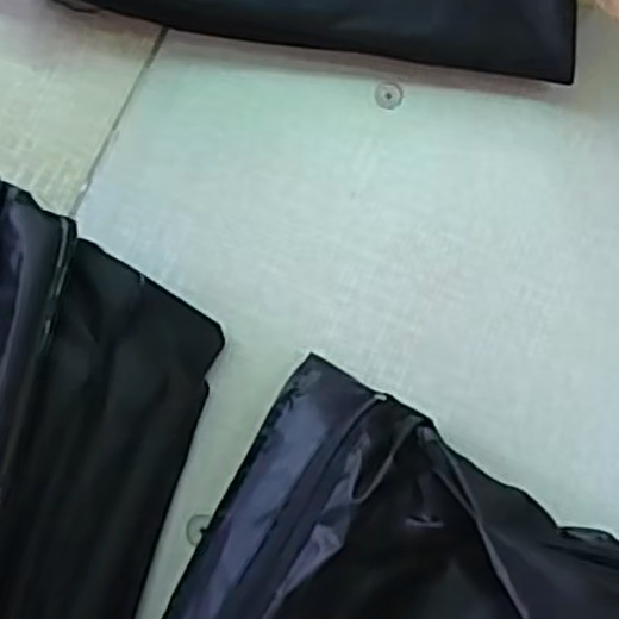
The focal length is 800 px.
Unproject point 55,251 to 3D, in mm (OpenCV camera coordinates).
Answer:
(-102, -25, 337)

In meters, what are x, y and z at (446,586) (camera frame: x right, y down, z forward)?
(0.059, 0.113, 0.357)

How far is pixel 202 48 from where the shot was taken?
1.294ft

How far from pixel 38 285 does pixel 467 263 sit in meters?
0.19

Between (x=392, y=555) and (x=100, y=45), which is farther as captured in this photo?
(x=100, y=45)

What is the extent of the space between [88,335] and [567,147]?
0.777 ft

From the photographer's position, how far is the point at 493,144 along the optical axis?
0.38 metres

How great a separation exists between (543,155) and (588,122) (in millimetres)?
28

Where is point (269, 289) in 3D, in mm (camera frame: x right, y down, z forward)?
(-18, -11, 388)

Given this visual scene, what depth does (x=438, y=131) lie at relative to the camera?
382 millimetres

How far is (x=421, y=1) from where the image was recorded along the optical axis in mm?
356

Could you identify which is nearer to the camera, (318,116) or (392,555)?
(392,555)

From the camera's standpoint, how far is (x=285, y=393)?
368 millimetres

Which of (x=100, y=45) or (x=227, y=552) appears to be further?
(x=100, y=45)

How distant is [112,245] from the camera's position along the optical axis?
39.2 centimetres

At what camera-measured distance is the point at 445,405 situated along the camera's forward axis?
1.242 feet

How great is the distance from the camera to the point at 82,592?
0.37 metres

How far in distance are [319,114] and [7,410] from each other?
0.618 feet

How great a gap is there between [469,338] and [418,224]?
2.32 inches

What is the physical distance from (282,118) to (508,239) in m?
0.12

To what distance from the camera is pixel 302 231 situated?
1.274 ft
